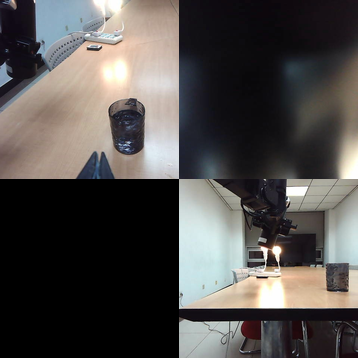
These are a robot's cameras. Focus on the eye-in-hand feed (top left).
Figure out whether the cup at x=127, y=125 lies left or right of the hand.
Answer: right
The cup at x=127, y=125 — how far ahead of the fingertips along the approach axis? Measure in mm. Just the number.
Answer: 184
